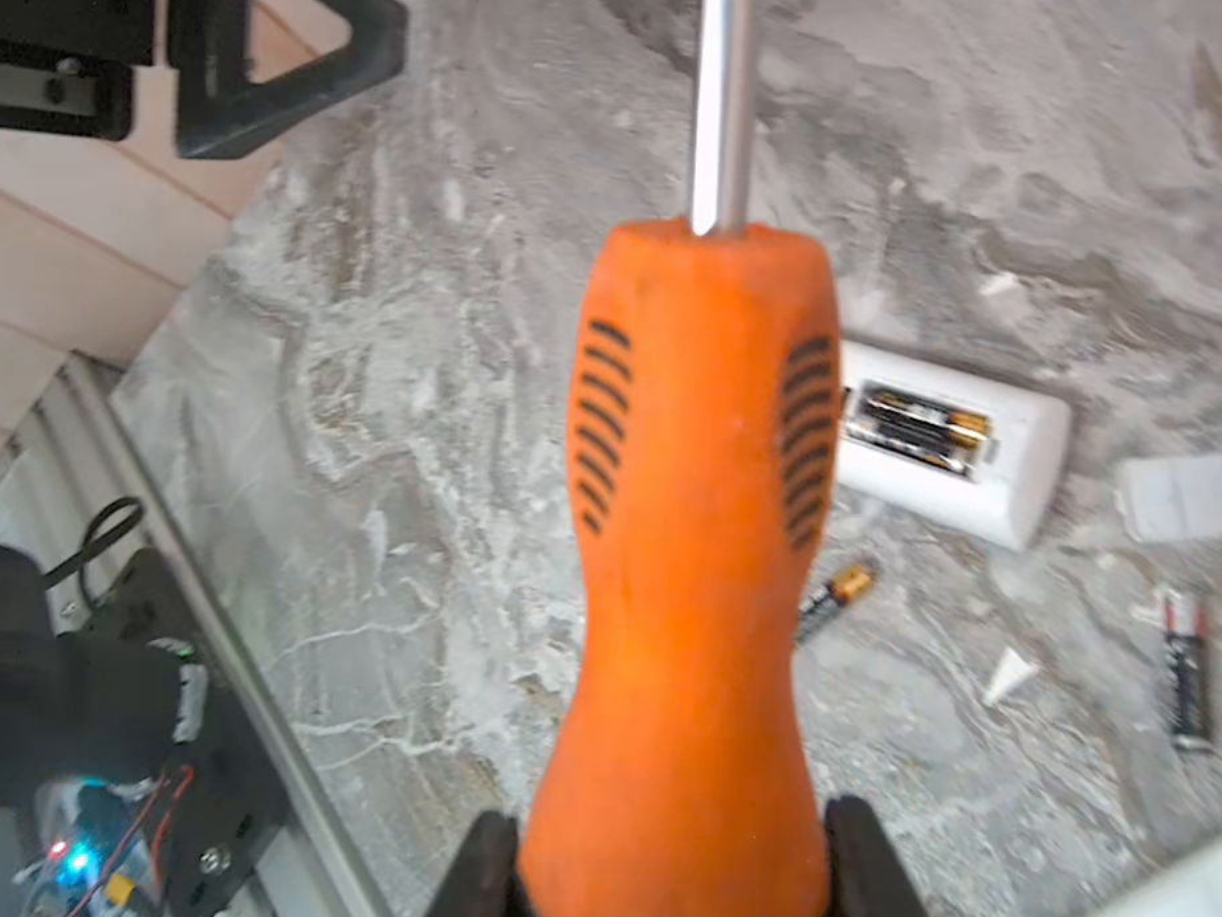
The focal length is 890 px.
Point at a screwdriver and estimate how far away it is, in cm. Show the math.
Location: (673, 852)
Edge pixels: (574, 361), (838, 367)
Apparent size = √((838 − 574)² + (367 − 361)²) = 264 px
Actual size ≈ 2.0 cm
Depth = focal length × actual size / apparent size = 890 × 2.0 / 264 = 6.7 cm
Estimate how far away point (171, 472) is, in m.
0.545
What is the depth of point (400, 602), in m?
0.420
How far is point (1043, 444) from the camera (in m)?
0.292
